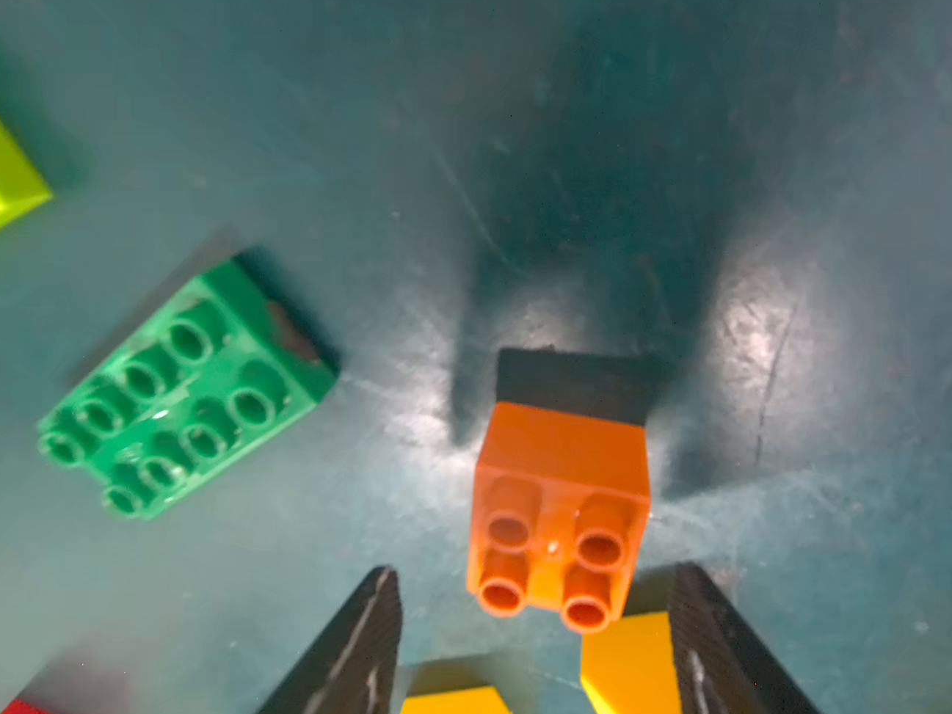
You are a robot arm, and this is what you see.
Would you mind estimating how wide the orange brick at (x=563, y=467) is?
3.1 cm
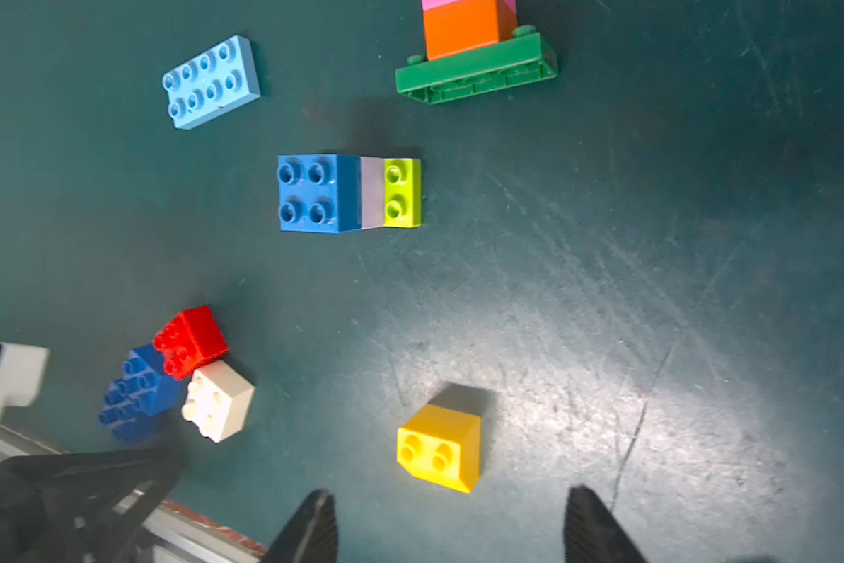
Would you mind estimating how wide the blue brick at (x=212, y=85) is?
3.4 cm
